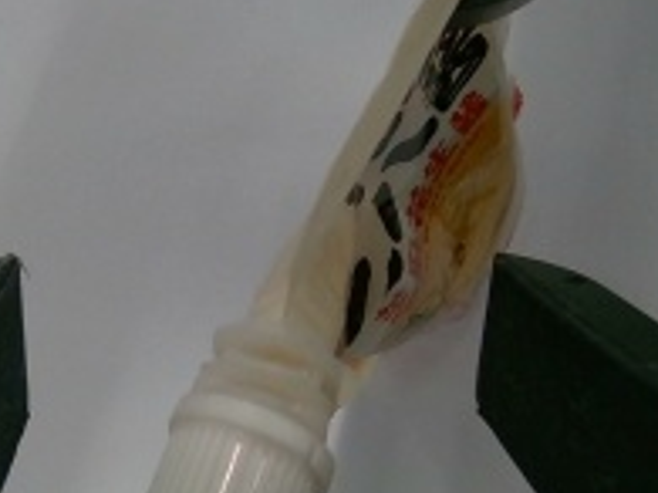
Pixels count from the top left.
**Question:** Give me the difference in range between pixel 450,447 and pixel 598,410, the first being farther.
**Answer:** The distance from the camera to pixel 450,447 minus the distance to pixel 598,410 comes out to 12.9 cm.

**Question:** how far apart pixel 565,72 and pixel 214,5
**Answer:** The straight-line distance between pixel 565,72 and pixel 214,5 is 12.4 cm.

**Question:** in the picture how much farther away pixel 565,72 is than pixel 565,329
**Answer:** In this image, pixel 565,72 is behind pixel 565,329 by roughly 17.7 cm.

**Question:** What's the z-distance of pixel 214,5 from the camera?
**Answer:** Pixel 214,5 has a depth from the camera of 26.9 cm.

